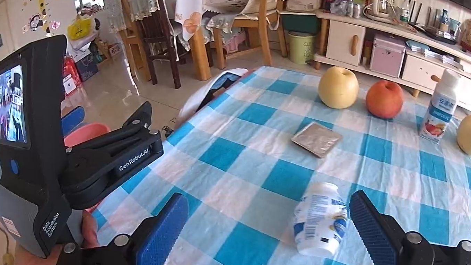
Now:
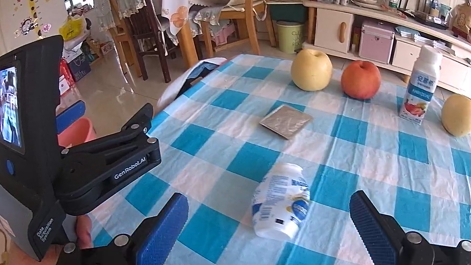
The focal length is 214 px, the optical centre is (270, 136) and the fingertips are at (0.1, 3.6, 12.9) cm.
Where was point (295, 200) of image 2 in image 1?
[336, 219]
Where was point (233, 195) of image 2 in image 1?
[271, 214]
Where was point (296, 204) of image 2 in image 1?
[337, 222]
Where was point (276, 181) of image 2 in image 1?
[316, 200]
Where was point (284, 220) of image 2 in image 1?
[329, 238]
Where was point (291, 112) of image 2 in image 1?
[322, 130]
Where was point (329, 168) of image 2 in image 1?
[360, 186]
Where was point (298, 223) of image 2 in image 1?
[339, 241]
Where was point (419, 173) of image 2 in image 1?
[439, 190]
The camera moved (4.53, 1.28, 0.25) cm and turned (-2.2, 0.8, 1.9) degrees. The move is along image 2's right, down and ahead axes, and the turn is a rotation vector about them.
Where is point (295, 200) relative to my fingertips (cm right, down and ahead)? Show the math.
In image 1: (336, 219)
Lens distortion: too large to triangulate
Depth ≈ 21.3 cm
Right of the camera ≈ 2.6 cm
Down from the camera ≈ 6.6 cm
From the fingertips = (right, down, depth) − fingertips = (2.6, 6.6, 21.3) − (0.1, 3.6, 12.9) = (2.5, 3.0, 8.4) cm
Between the fingers? no
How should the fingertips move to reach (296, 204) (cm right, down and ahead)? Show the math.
In image 1: (337, 222)
Lens distortion: too large to triangulate
Depth ≈ 21.0 cm
Right of the camera ≈ 2.7 cm
Down from the camera ≈ 7.0 cm
From the fingertips = (right, down, depth) − fingertips = (2.7, 7.0, 21.0) − (0.1, 3.6, 12.9) = (2.6, 3.4, 8.1) cm
Between the fingers? no
